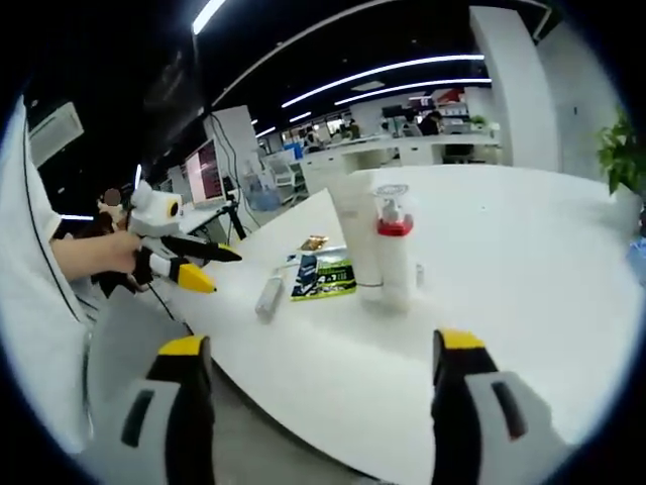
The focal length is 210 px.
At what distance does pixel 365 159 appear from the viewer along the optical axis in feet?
9.85

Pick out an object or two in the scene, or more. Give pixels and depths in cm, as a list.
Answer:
- monitor [202, 172]: 70.2 cm

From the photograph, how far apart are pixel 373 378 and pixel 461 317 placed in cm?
13.7

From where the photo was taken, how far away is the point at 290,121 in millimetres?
5022

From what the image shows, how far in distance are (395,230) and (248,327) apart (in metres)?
0.27

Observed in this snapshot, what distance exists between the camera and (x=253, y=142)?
4.32m

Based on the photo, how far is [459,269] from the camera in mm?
293

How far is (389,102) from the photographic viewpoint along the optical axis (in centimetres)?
454.6

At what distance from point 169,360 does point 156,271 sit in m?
0.20

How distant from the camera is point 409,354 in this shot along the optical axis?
0.20 metres

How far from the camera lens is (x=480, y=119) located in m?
3.04

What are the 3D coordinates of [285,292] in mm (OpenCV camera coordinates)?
(-66, 95, 381)

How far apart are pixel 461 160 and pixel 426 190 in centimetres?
259.7

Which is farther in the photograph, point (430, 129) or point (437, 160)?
point (430, 129)

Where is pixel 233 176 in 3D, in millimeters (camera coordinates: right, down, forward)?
(-1904, -1414, 4198)

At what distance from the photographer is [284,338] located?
0.28 meters

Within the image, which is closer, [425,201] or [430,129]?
[425,201]
